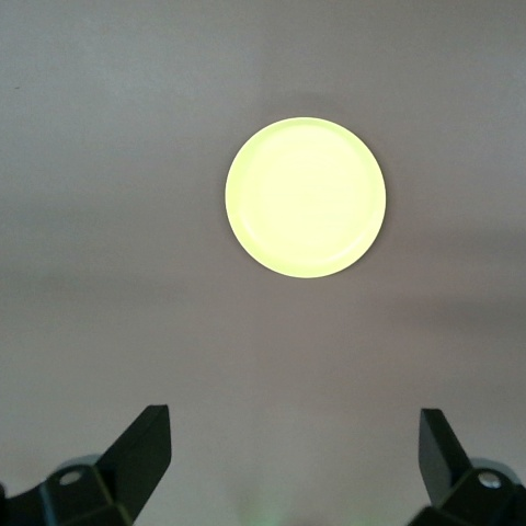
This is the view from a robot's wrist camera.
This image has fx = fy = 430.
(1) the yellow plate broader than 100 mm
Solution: yes
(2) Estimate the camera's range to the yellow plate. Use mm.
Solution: 501
